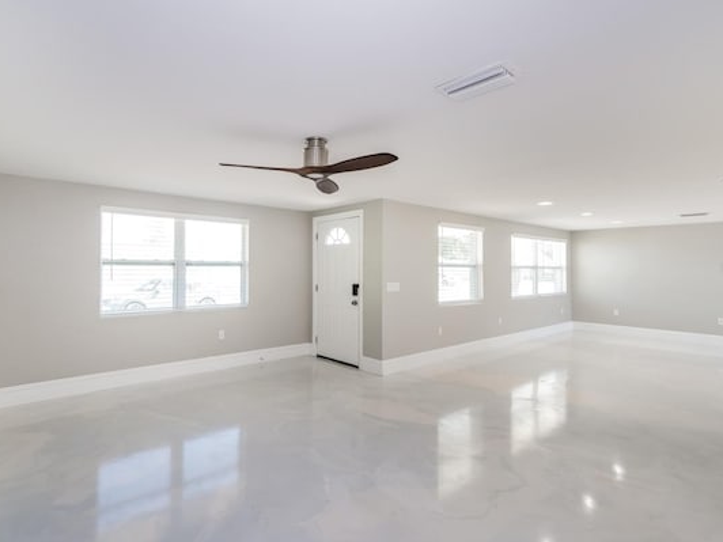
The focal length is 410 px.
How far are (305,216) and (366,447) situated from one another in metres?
4.05

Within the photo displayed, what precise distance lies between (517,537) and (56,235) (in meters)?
4.80

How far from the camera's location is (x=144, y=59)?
1.81 m

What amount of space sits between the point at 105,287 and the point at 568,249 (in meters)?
9.23

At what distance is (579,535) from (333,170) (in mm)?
2488

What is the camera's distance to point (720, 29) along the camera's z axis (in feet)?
5.69

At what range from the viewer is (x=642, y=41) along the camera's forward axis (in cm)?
179

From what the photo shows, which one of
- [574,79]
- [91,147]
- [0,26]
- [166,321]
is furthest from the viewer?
[166,321]

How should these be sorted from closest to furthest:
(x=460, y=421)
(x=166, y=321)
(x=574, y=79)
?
(x=574, y=79)
(x=460, y=421)
(x=166, y=321)

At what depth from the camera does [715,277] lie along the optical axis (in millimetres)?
7996

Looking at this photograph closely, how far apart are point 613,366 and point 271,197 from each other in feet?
17.4

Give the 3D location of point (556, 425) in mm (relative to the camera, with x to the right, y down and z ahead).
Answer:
(1681, 1344, 3715)

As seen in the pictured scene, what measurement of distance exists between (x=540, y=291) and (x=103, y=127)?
8288 millimetres

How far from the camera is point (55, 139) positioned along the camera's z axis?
2.89m

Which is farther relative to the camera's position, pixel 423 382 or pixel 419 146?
pixel 423 382

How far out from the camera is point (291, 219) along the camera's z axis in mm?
6262

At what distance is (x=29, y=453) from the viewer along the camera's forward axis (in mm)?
2871

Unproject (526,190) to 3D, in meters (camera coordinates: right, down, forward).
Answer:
(1.91, -0.94, 4.96)

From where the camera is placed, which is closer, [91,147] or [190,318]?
[91,147]

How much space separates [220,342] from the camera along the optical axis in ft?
18.0

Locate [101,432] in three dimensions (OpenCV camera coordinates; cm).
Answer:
(-215, 133, 327)

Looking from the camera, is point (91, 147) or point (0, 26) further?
point (91, 147)

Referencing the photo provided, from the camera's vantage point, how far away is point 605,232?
9304mm
